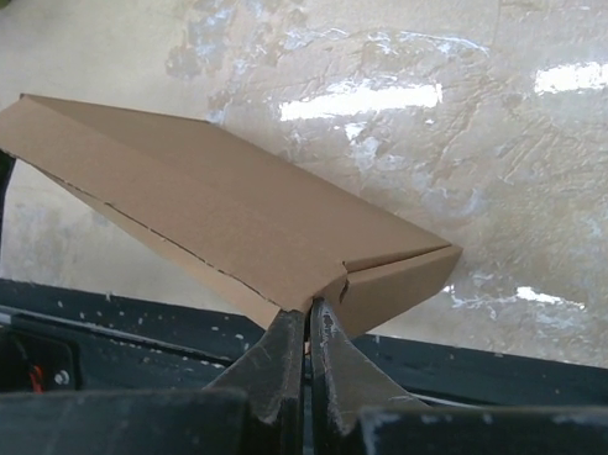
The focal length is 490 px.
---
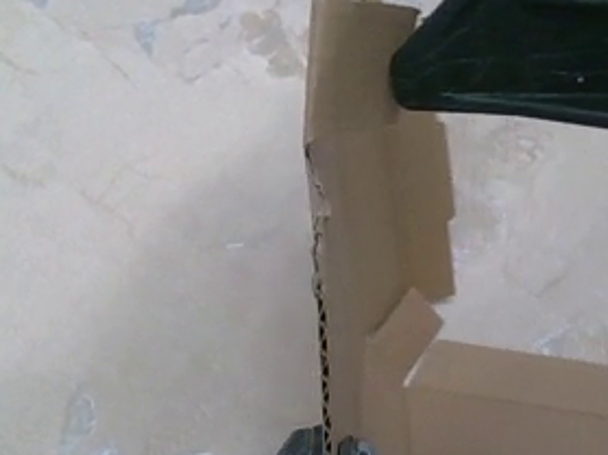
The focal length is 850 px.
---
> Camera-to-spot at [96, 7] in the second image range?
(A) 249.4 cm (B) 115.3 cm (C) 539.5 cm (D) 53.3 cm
(D) 53.3 cm
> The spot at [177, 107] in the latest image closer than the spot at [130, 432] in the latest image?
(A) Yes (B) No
(B) No
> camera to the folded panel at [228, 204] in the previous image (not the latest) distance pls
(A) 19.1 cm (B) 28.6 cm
(A) 19.1 cm
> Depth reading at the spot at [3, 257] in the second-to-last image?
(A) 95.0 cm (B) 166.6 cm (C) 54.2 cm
(C) 54.2 cm
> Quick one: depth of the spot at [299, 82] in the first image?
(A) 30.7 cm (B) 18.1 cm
(A) 30.7 cm
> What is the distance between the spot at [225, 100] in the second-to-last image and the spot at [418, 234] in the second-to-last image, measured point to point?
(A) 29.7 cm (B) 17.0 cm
(B) 17.0 cm
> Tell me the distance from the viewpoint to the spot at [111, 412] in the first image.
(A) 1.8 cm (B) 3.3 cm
(B) 3.3 cm
